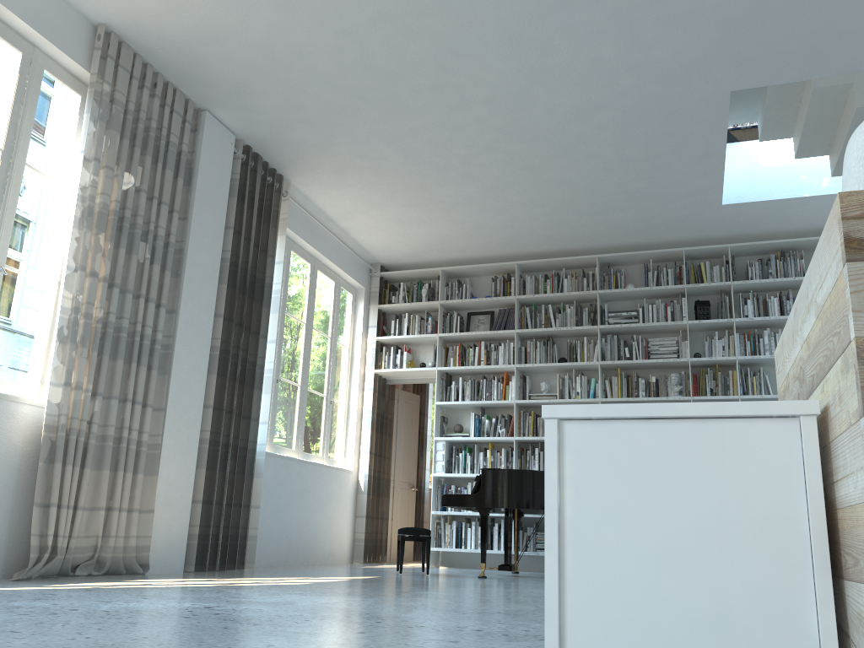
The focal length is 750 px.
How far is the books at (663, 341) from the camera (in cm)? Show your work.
Endpoints: (648, 342), (678, 340)
Real size ~ 29.9 cm
Apparent size = sqrt((678 - 648)**2 + (342 - 340)**2) = 30 px
Distance from the camera = focal length * real size / apparent size = 750 * 29.9 / 30 = 747.5 cm
